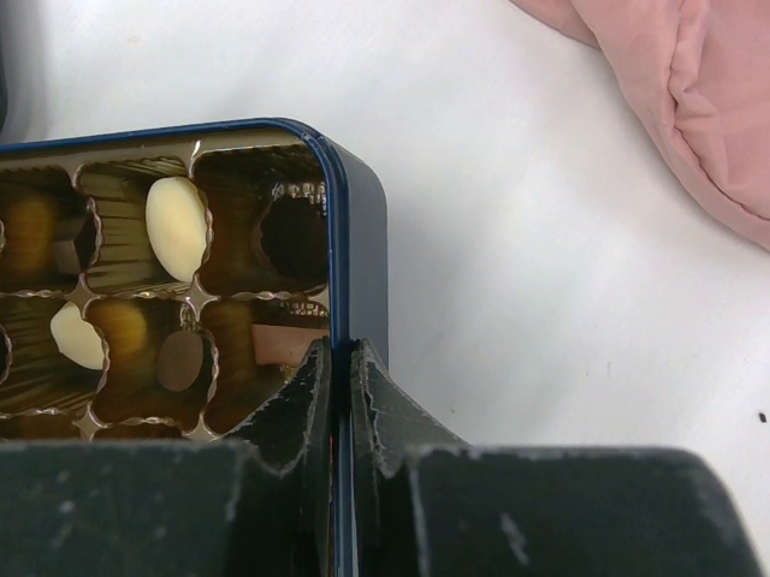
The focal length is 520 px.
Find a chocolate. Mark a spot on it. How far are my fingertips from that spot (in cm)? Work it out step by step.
Where the fingertips would meet: pixel (342, 349), depth: about 15.0 cm
Chocolate: pixel (182, 354), depth: about 19.4 cm
Ahead = object depth - fingertip depth = 19.4 - 15.0 = 4.4 cm
Right of the fingertips: about -6.0 cm
Down from the fingertips: about 0.7 cm
Distance = sqrt(ahead^2 + right^2 + down^2) = sqrt(4.4^2 + (-6.0)^2 + 0.7^2) = 7.5 cm
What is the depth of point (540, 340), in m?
0.254
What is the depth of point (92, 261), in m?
0.182
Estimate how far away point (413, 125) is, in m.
0.266
